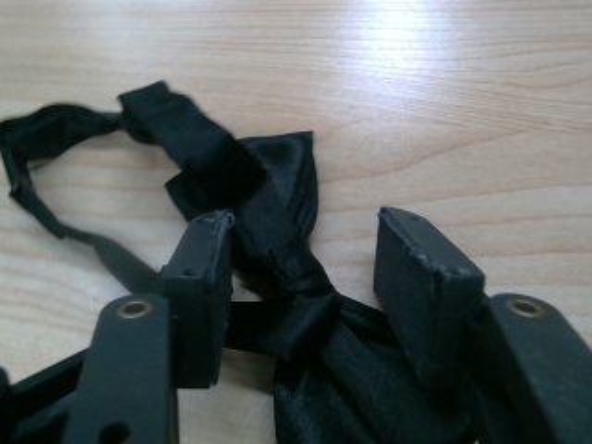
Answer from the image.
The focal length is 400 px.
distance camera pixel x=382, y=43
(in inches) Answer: 6.4 in, roughly.
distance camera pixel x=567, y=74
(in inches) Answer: 5.9 in, roughly.
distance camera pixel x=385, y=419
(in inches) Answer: 3.0 in, roughly.
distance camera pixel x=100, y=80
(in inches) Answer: 6.3 in, roughly.
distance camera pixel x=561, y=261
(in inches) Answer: 4.5 in, roughly.
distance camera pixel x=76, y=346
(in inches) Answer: 4.2 in, roughly.
